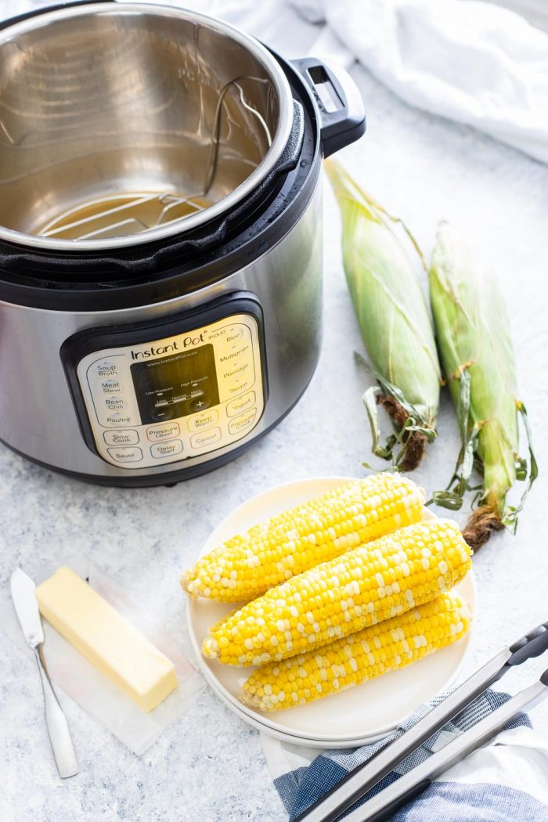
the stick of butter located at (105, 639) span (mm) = 115
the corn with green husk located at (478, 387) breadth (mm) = 51
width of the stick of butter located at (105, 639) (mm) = 37
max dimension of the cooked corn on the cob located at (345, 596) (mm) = 187
